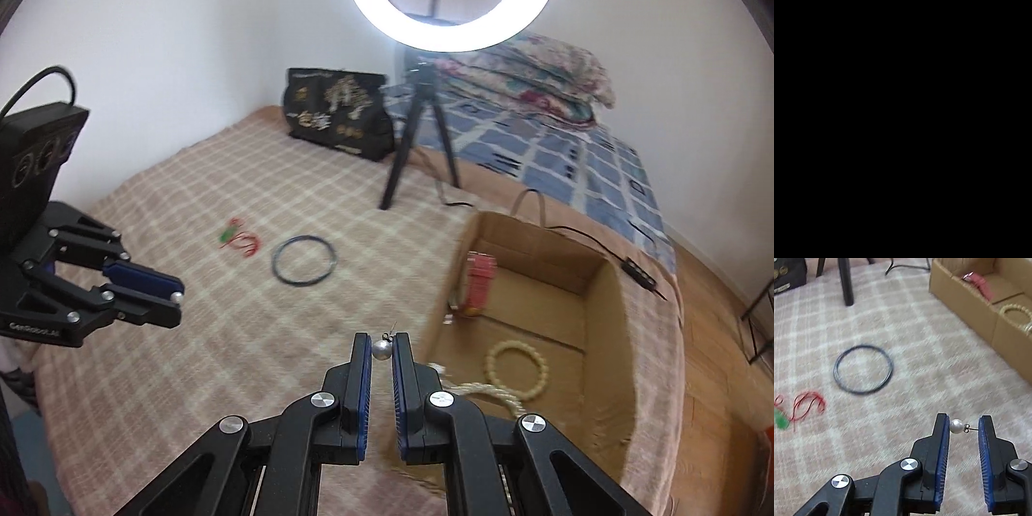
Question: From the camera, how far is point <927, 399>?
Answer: 239 mm

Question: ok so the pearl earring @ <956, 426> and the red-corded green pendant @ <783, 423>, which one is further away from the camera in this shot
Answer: The red-corded green pendant

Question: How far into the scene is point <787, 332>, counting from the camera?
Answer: 302 mm

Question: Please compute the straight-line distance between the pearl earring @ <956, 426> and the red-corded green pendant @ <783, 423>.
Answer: 202 mm

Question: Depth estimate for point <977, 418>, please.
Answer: 225 mm

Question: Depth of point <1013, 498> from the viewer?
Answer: 64 mm

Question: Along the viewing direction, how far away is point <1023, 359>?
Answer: 228 mm

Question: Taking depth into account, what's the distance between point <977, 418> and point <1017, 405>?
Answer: 52 mm

